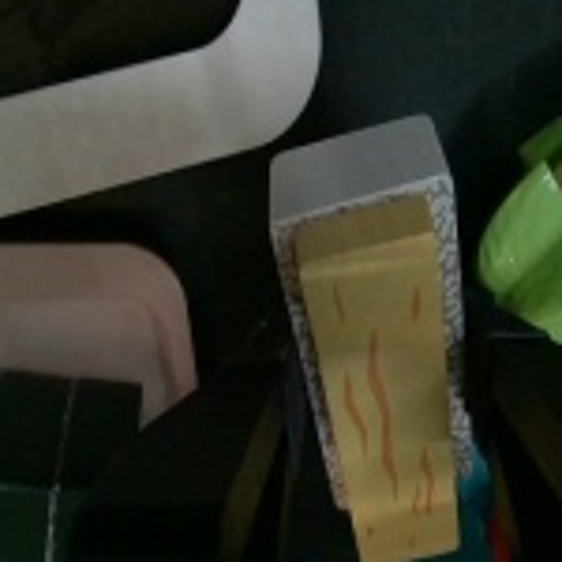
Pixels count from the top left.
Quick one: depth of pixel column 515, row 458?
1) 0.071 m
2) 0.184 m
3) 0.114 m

3

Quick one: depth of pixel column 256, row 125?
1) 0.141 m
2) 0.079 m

1

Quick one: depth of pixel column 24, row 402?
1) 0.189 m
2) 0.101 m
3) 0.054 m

1

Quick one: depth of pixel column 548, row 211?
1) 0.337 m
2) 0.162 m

2

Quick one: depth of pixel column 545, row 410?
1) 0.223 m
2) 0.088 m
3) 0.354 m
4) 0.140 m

2

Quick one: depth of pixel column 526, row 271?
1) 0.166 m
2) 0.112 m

1

